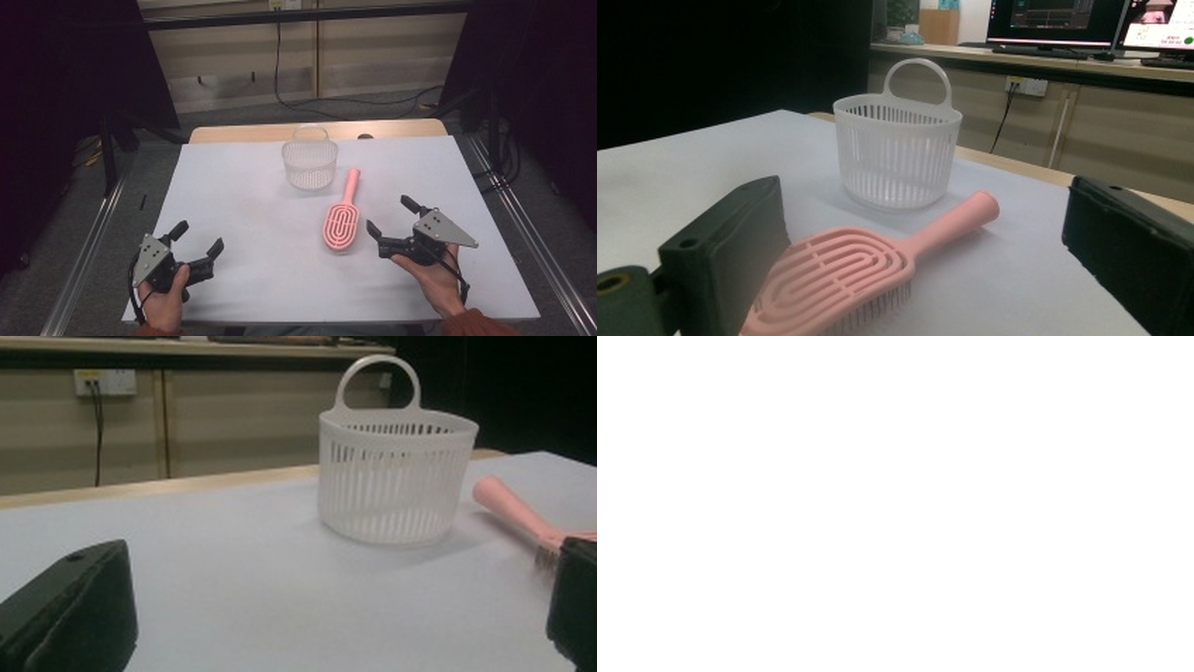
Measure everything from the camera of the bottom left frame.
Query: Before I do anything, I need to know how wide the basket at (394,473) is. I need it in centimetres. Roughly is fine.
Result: Something like 12 cm.
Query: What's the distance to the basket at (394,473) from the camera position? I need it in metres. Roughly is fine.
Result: 0.34 m, roughly.
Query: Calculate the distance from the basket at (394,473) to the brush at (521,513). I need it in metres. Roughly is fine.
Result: Just about 0.14 m.
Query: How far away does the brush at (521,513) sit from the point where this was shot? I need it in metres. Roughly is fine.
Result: 0.39 m, roughly.
